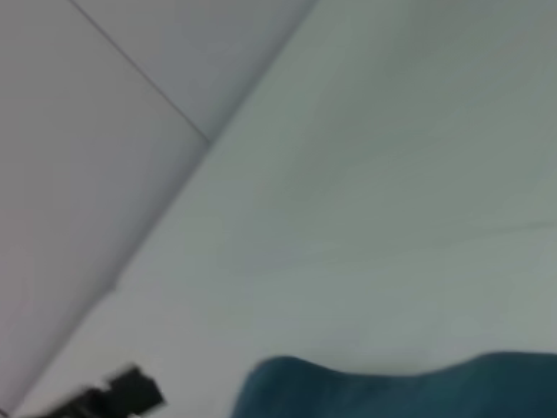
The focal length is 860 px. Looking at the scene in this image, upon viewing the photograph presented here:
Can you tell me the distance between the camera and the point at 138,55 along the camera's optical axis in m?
1.017

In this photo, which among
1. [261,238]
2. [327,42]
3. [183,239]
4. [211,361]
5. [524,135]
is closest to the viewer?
[524,135]

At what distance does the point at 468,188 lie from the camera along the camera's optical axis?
1.886 feet

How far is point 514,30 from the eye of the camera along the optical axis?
692mm

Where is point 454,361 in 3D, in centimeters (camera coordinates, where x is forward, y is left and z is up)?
(46.6, -9.5, -8.3)

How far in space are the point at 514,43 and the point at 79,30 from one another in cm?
50.9

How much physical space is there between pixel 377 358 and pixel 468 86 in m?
0.266

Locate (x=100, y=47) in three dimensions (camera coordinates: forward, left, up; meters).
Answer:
(0.992, 0.197, 0.181)

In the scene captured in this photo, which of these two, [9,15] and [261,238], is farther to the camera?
[9,15]

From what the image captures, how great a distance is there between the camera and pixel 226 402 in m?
0.614

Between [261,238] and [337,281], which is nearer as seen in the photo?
[337,281]

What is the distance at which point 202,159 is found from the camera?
105.7 cm

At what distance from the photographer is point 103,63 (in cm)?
99.2

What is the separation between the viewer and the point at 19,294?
3.034ft

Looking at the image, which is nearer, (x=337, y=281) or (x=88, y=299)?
(x=337, y=281)

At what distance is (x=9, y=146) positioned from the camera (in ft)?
3.040

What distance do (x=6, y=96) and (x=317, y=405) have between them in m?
0.566

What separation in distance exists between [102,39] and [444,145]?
19.54 inches

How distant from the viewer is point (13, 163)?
3.043ft

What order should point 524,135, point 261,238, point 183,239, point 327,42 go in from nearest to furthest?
point 524,135 → point 261,238 → point 183,239 → point 327,42

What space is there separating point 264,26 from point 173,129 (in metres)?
0.197

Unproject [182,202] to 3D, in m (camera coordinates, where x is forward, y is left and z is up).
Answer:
(0.984, 0.107, 0.007)

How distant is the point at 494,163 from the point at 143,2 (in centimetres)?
58.1
